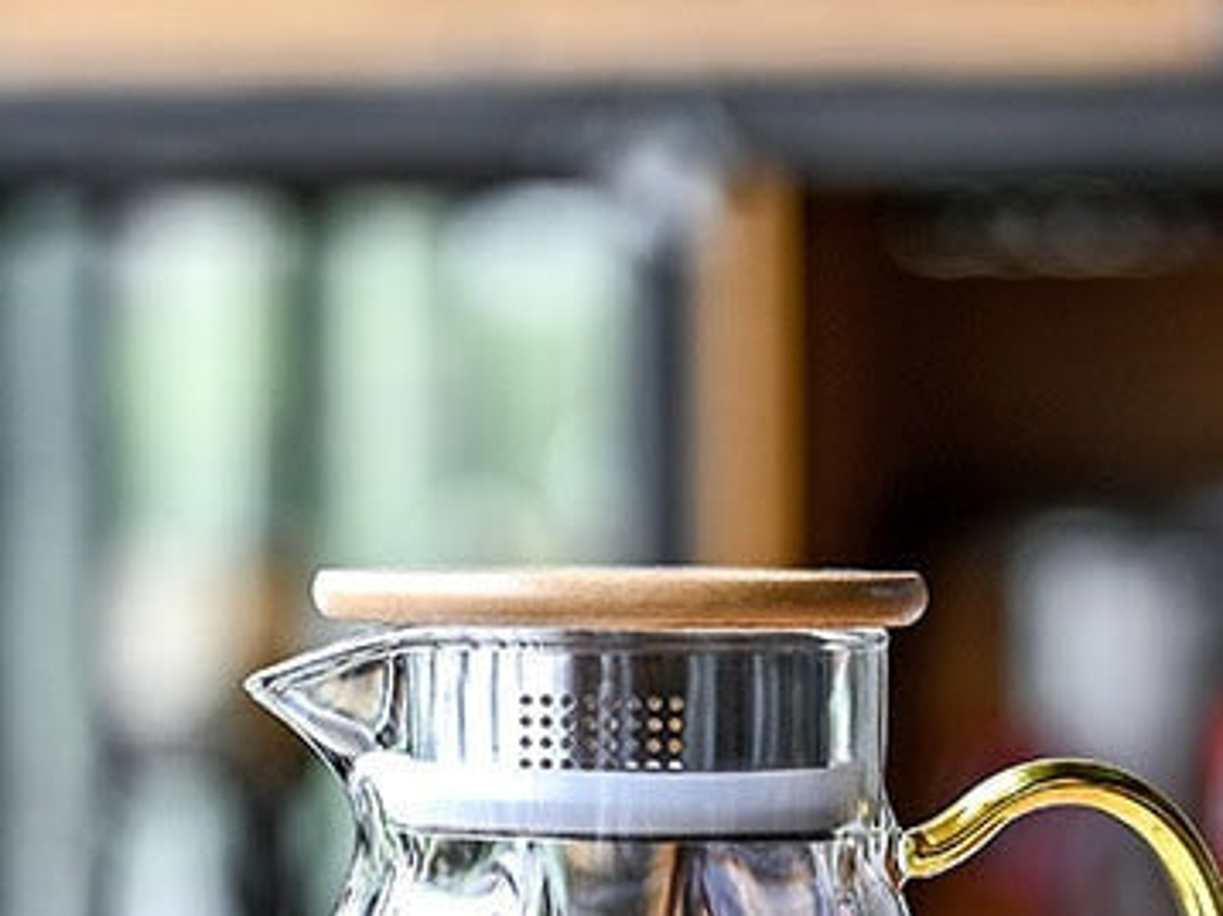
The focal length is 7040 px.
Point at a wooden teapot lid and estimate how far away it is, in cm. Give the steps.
Location: (623, 599)
Edges: (315, 599), (924, 599)
Span in pixels = 924 - 315 = 609 px
Actual span ≈ 9.5 cm
Depth = focal length · actual span / span in pixels = 7040 · 9.5 / 609 = 109.8 cm
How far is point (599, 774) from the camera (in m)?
1.127
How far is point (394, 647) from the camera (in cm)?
113.1
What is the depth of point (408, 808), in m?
1.141
